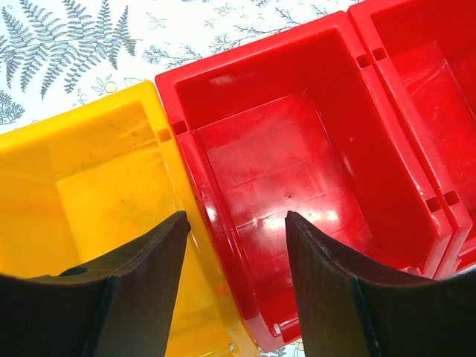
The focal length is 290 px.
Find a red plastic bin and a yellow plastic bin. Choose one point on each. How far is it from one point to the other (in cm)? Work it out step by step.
Red plastic bin: at (285, 123), depth ~ 24.0 cm
Yellow plastic bin: at (91, 175), depth ~ 23.4 cm
Difference across the image ~ 16.2 cm
Depth difference = 24.0 - 23.4 = 0.6 cm
Distance = sqrt(difference across the image**2 + depth difference**2) = sqrt(16.2**2 + 0.6**2) = 16.2 cm
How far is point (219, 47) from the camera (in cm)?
25.2
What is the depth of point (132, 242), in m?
0.101
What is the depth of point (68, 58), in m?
0.251
